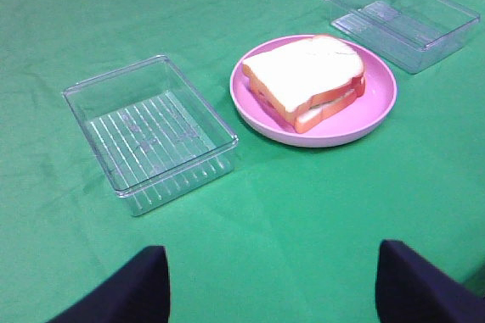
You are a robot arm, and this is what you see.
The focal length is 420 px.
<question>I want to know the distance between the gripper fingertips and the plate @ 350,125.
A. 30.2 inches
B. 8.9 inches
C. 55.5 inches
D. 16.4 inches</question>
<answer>D</answer>
